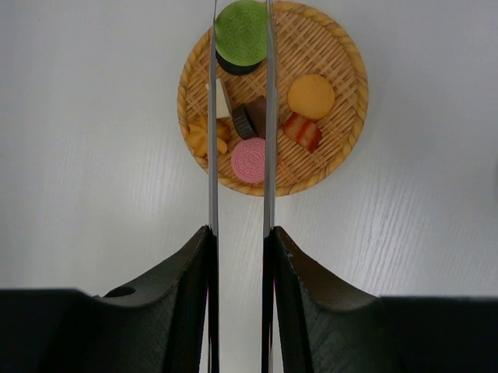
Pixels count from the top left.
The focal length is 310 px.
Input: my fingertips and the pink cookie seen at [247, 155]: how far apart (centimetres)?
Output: It's 15.0 centimetres.
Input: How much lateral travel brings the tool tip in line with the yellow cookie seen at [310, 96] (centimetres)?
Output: Approximately 5.9 centimetres right.
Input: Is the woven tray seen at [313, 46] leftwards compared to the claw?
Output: No.
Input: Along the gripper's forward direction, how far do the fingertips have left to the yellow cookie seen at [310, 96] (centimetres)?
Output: 15.8 centimetres.
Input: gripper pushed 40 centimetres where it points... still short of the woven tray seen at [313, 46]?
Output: No.
